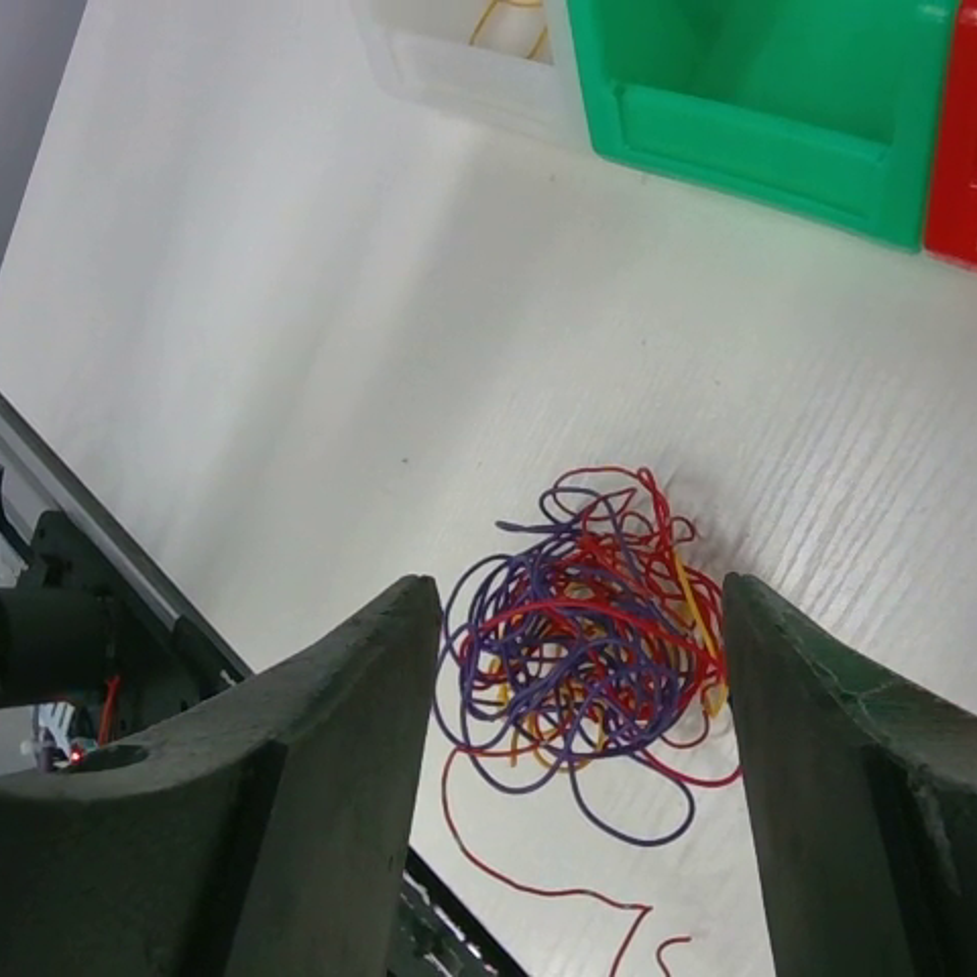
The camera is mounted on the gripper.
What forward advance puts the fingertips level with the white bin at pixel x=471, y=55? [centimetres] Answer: ~24.7 cm
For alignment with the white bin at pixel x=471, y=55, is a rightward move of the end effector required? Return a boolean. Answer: false
